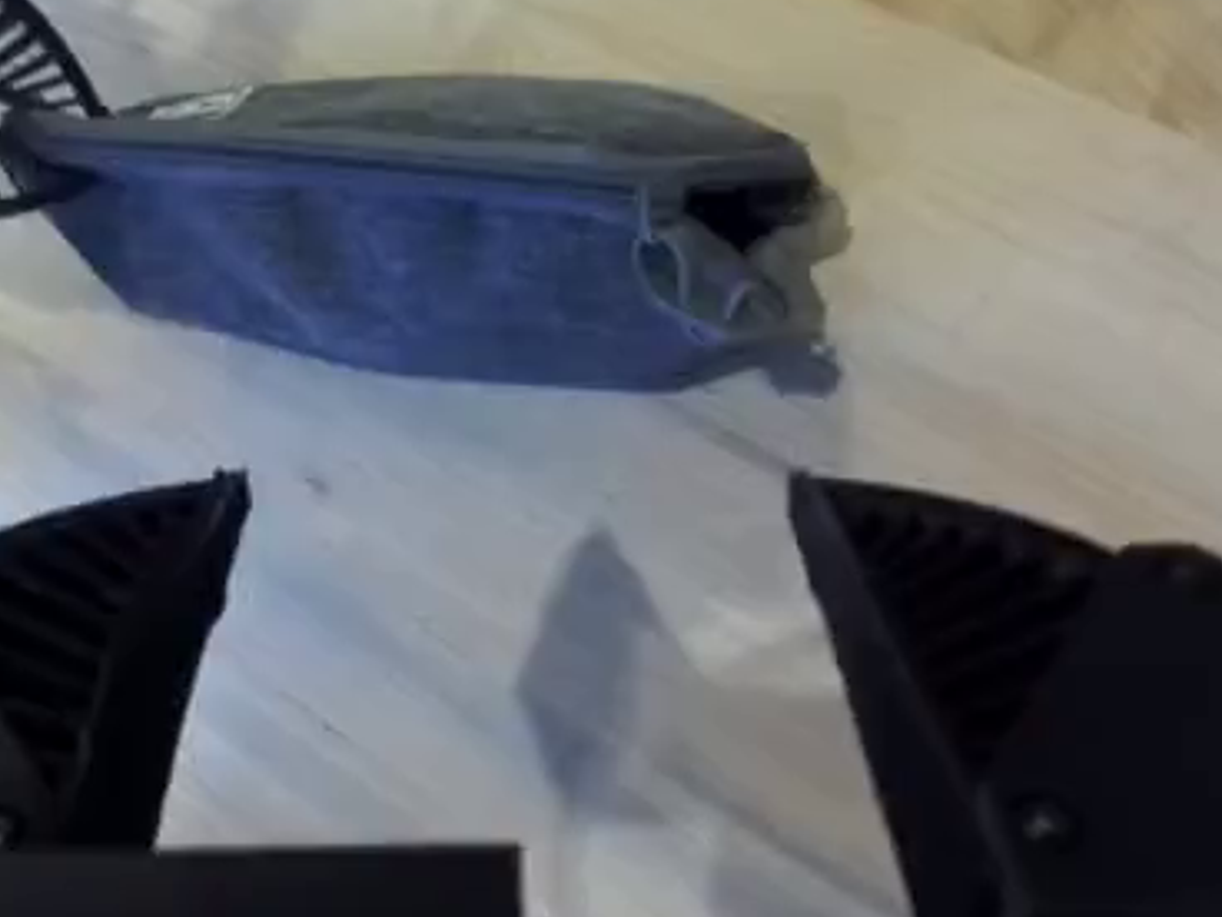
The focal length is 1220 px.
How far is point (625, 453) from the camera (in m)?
0.365
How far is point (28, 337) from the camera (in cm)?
43.3
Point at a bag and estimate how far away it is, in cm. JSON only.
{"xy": [443, 227], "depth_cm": 30.4}
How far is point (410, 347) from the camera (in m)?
0.347
